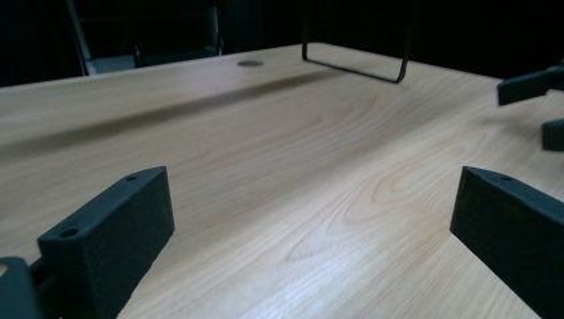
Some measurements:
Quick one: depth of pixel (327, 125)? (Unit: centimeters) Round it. 36 cm
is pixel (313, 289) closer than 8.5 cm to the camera no
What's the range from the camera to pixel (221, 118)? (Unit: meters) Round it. 0.38 m
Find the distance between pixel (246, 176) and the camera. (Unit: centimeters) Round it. 27 cm
